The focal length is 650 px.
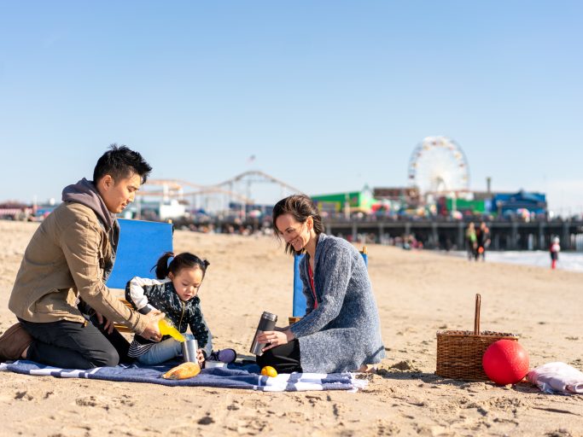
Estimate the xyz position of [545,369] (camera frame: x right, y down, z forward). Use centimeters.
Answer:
(145, 87, 372)

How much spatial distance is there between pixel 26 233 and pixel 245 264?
7680 millimetres

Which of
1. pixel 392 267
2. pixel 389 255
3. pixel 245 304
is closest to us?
pixel 245 304

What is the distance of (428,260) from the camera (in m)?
23.2

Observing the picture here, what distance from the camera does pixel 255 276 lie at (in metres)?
13.5

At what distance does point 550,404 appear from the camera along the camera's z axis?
10.9ft

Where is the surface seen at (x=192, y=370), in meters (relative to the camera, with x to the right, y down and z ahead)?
(-0.55, 0.85, 3.68)

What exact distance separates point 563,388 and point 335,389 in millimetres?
1229

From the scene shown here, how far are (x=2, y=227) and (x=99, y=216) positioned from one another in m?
20.8

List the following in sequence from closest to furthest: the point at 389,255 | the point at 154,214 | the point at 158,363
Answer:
the point at 158,363
the point at 389,255
the point at 154,214

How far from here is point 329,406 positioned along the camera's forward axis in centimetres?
315

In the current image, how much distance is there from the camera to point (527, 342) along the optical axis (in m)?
5.98

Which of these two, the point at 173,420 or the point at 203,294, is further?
the point at 203,294

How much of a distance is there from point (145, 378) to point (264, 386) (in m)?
0.66

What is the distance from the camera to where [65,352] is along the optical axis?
382 centimetres

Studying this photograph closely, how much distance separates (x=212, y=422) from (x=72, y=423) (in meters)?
0.57

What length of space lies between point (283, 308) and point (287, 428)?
5991 mm

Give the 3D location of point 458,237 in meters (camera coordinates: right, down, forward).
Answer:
(15.53, 1.78, 60.56)

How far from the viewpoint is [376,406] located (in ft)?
10.5

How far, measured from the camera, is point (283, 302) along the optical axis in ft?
31.0

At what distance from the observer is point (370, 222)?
60.2m

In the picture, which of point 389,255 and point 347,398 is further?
point 389,255

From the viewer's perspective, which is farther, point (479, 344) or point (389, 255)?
point (389, 255)
